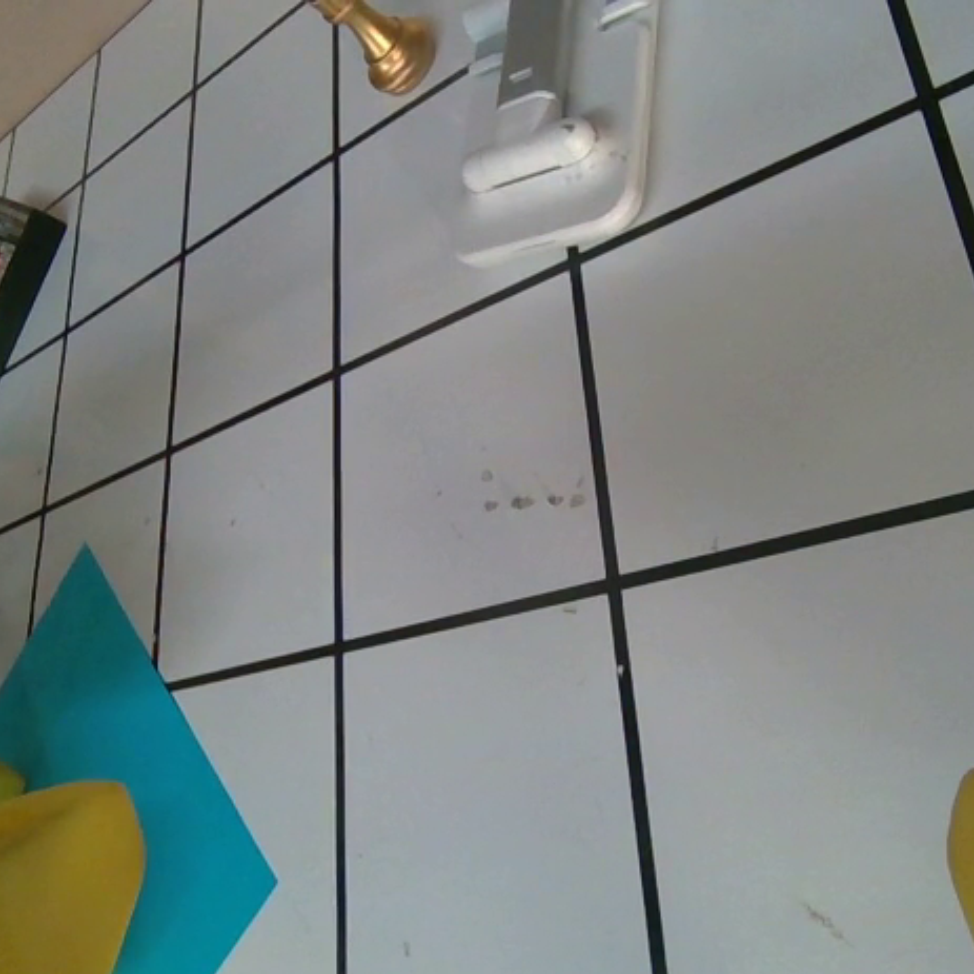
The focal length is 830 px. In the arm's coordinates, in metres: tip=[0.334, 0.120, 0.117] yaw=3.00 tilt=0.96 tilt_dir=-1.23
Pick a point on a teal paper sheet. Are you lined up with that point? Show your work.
Teal paper sheet: pixel (85, 709)
Spot straight below the gripper: (817, 815)
Gap right in the image ≈ -0.290 m
Gap up in the image ≈ 0.044 m
Image right, in the arm's axes = (cos(yaw), sin(yaw)) = (cos(3.00), sin(3.00)) = (-0.990, 0.141)
Image up, in the arm's axes = (-sin(yaw), cos(yaw)) = (-0.141, -0.990)
Move = gap right × image right + gap up × image up = -0.290 × (-0.990, 0.141) + 0.044 × (-0.141, -0.990) = (0.281, -0.084) m
Goal = tip + move = (0.334, 0.120) + (0.281, -0.084) = (0.615, 0.036) m
Length of the move = √(0.281² + (-0.084)²) = 0.293 m
Lined up (within 0.02 m)? 0.293 ≥ 0.02, so no
